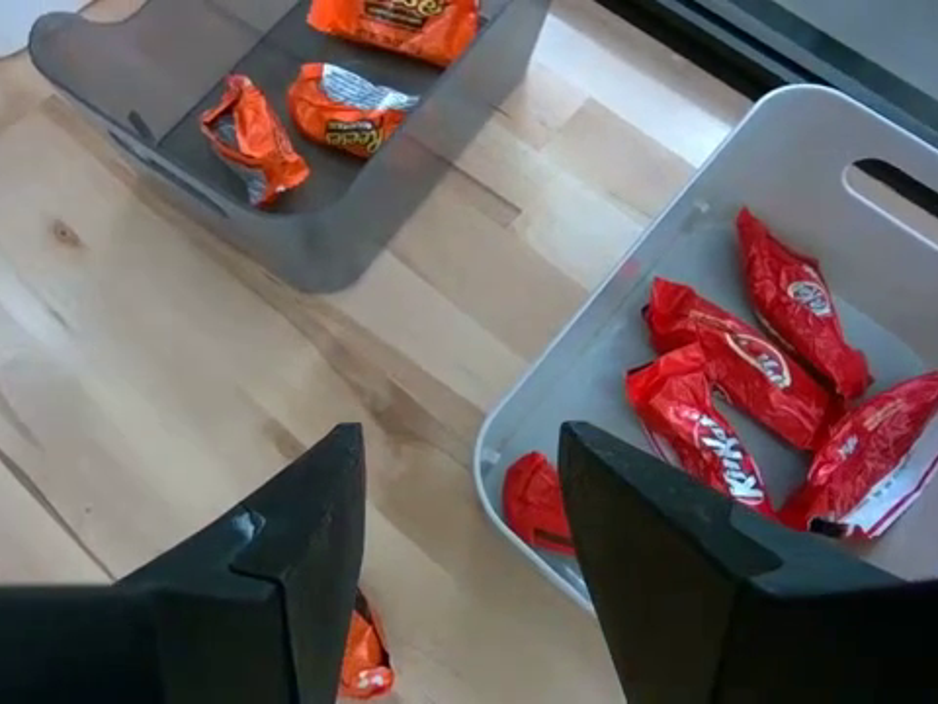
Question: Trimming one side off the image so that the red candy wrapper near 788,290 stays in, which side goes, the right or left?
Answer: Left.

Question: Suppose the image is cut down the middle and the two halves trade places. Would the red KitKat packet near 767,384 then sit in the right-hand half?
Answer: No.

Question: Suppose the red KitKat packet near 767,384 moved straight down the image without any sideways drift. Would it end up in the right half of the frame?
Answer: Yes.

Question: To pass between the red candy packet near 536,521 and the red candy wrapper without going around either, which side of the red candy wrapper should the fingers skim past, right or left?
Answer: Left.

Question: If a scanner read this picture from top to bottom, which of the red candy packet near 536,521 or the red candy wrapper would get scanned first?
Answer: The red candy wrapper.

